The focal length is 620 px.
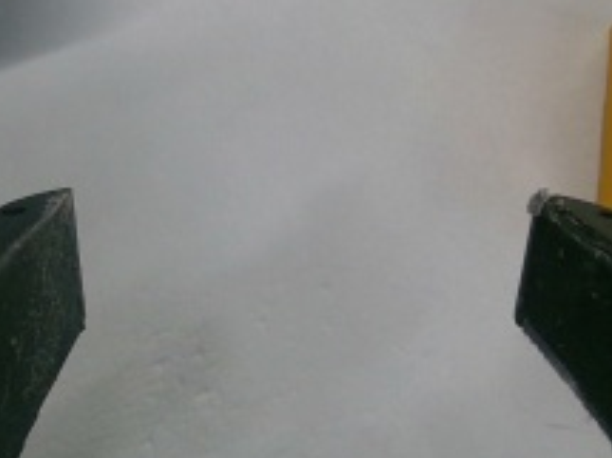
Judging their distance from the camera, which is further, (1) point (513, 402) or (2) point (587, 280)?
(1) point (513, 402)

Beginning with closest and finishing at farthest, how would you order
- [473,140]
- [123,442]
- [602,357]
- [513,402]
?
[602,357], [123,442], [513,402], [473,140]

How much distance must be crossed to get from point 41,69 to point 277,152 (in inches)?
2.75

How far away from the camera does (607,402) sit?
8.7cm

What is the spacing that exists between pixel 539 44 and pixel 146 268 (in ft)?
0.533

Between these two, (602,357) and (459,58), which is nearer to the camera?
(602,357)

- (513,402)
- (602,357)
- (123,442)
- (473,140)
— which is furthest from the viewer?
(473,140)

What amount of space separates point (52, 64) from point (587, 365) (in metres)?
0.152

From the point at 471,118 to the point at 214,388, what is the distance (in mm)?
119

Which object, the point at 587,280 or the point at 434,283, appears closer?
the point at 587,280

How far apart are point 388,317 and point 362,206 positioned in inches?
1.28

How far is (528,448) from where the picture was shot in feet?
0.498

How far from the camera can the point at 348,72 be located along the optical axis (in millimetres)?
196

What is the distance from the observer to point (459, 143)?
0.636 feet

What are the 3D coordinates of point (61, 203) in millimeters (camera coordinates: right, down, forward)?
(-40, -4, 98)

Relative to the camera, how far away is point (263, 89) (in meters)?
0.185

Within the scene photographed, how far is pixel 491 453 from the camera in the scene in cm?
14.9

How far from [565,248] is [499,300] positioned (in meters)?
0.078

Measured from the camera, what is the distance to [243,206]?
164 mm

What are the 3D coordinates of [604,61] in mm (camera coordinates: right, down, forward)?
(107, -60, 231)

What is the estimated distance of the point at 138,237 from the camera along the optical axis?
0.498ft

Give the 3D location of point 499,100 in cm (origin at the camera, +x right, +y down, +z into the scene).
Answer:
(6.2, -4.2, 20.7)

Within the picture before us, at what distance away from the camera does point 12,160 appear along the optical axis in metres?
0.153
